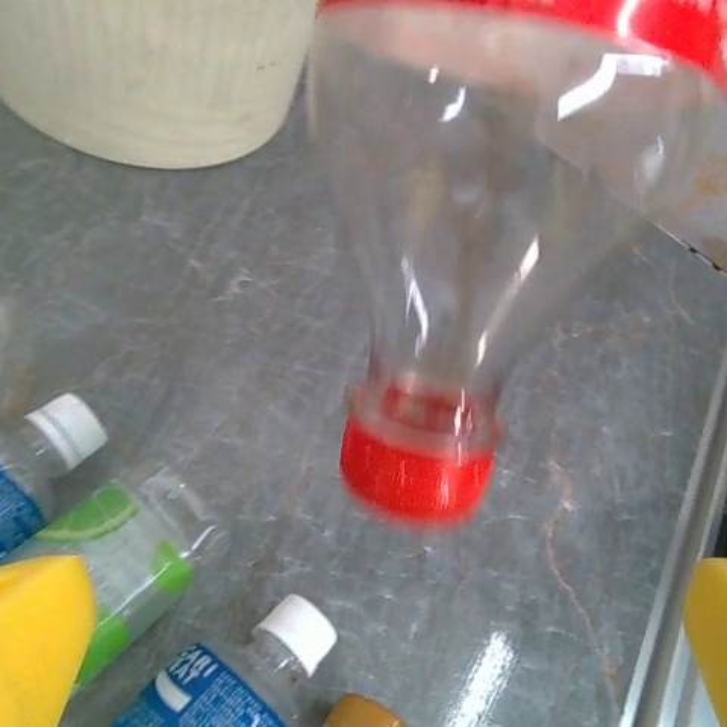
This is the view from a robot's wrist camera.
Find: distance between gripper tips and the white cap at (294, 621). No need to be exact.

Around 18cm.

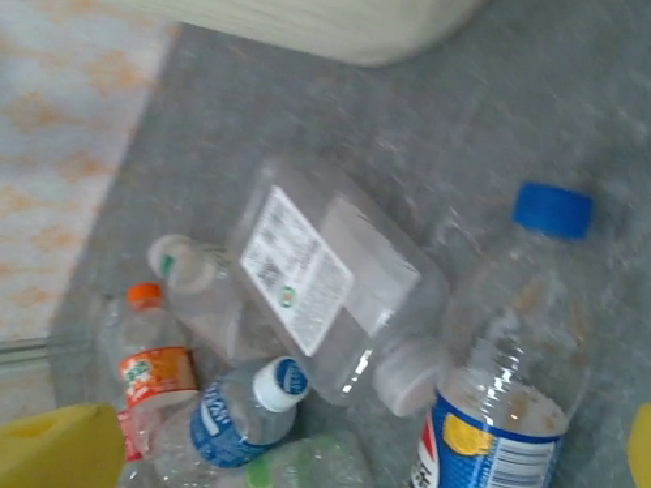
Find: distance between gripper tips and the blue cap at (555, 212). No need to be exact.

Around 13cm.

